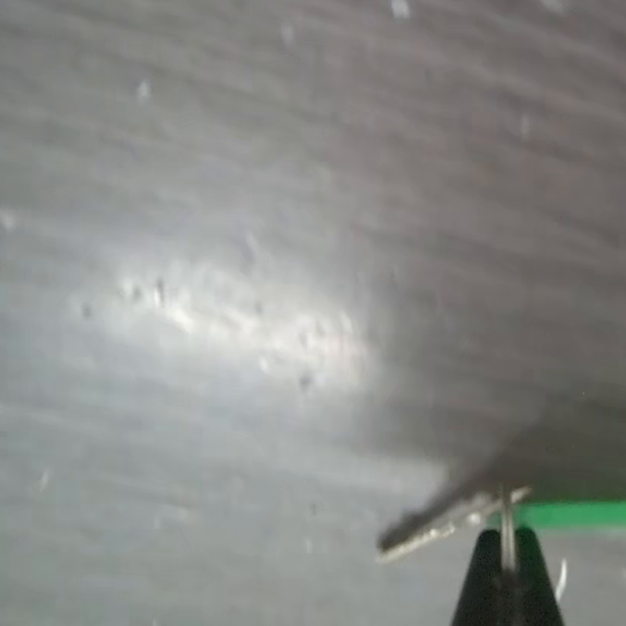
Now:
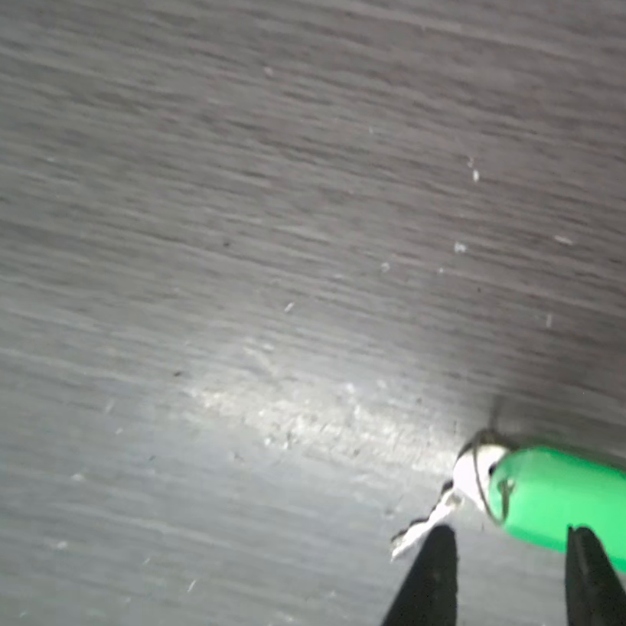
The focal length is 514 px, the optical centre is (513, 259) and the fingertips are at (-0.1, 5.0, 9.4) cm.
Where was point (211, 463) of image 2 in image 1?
[52, 321]
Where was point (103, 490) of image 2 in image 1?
out of view
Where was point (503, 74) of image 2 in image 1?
out of view
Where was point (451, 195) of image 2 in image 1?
out of view
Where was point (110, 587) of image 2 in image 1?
out of view
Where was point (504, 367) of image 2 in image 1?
[463, 192]
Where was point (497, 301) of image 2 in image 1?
[453, 95]
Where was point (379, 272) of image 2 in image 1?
[279, 42]
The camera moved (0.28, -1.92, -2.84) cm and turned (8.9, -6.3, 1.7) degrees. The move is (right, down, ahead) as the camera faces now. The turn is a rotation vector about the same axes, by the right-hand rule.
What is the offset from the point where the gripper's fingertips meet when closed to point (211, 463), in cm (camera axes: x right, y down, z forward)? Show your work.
Match in image 1: (52, 321)
Lens distortion: small
With the camera's turn undone = (52, 321) rotated by (-8.9, 6.3, -1.7) degrees = (136, 407)
Parallax in x = 136 - 211 = -75 px
Pixels from centre = 136 - 513 = -377 px
Depth = (focal length * move right - pixels from centre * move ahead) / parallax = (514 * 0.28 - (-377) * (-2.84)) / (-75) = (143.92 - 1070.68) / (-75) = -926.76 / (-75) = 12.4 cm
Right of the camera: about -7.3 cm
Down from the camera: about 4.6 cm
From the fingertips = (right, down, depth) - fingertips = (-7.3, 4.6, 12.4) - (-0.1, 5.0, 9.4) = (-7.2, -0.4, 3.0) cm
Between the fingers? no
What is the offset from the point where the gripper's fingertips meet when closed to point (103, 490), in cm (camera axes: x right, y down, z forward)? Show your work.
Match in image 1: out of view, so can't triangulate
Depth: about 12.5 cm
Right of the camera: about -9.9 cm
Down from the camera: about 5.3 cm
From the fingertips = (right, down, depth) - fingertips = (-9.9, 5.3, 12.5) - (-0.1, 5.0, 9.4) = (-9.8, 0.3, 3.1) cm
Between the fingers? no
